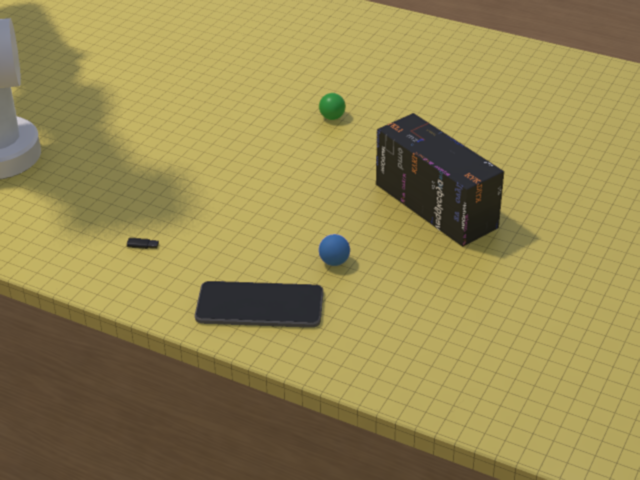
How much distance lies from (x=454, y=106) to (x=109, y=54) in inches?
22.11

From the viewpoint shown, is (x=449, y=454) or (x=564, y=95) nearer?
(x=449, y=454)

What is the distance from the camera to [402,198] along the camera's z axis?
5.419ft

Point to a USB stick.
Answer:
(142, 243)

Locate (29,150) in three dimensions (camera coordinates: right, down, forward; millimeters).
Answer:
(-402, -124, 1716)

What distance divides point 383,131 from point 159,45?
21.03 inches

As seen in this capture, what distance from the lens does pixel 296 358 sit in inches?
56.19

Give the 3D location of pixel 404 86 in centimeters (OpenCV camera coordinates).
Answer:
(12.9, -23.4, 189.4)

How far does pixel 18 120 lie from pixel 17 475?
779mm

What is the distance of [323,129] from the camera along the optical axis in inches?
70.98

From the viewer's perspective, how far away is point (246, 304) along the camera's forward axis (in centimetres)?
149.0

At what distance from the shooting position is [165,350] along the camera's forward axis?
146.9 centimetres

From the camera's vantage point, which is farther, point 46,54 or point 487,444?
point 46,54

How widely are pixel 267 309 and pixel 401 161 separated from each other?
286 mm

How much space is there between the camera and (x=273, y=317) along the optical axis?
1.47 m

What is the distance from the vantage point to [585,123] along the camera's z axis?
1.81 meters

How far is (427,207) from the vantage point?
5.290 ft

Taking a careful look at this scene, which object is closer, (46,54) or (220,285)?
(220,285)
